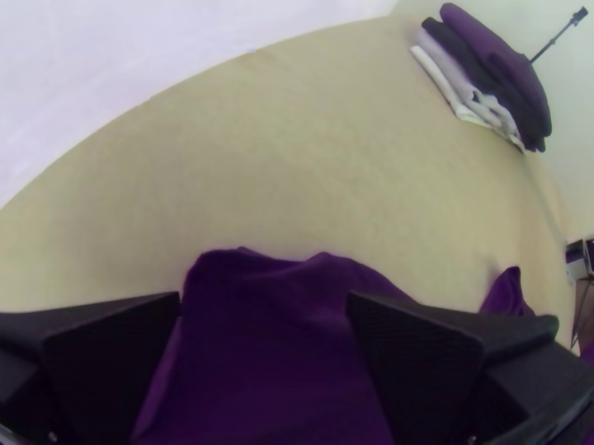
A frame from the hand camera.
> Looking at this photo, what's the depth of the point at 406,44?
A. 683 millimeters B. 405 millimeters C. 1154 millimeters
B
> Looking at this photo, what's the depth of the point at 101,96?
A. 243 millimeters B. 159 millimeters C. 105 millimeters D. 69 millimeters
A
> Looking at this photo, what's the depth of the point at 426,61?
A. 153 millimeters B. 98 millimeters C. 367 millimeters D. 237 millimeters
C
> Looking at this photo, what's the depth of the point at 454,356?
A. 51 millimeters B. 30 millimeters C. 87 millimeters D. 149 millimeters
A
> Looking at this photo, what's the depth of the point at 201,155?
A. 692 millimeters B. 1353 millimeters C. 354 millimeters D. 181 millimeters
D
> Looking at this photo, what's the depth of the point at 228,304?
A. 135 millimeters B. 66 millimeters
A
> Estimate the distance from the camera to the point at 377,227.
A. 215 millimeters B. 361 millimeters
A
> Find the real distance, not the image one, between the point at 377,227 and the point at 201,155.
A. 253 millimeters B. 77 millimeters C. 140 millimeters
C
